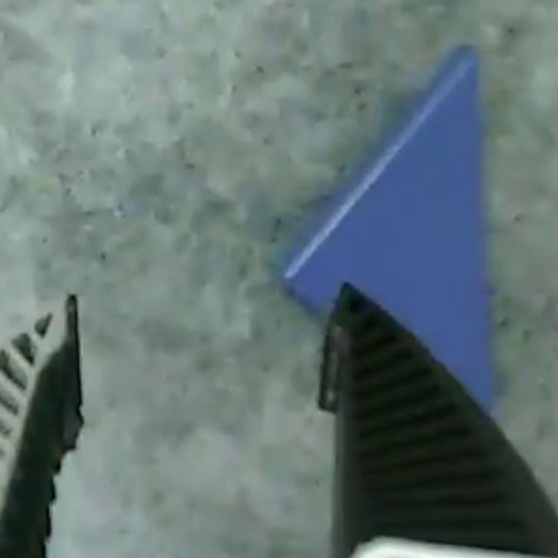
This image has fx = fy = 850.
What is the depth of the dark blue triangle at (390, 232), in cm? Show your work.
Physical span: about 3.0 cm
Edges: (298, 237), (484, 227)
Span in the image = sqrt((484 - 298)^2 + (237 - 227)^2) = 186 px
Depth = focal length * physical span / span in the image = 850 * 3.0 / 186 = 13.7 cm
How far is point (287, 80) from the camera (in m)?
0.142
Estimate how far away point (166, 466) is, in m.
0.146
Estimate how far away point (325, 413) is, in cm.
14.9
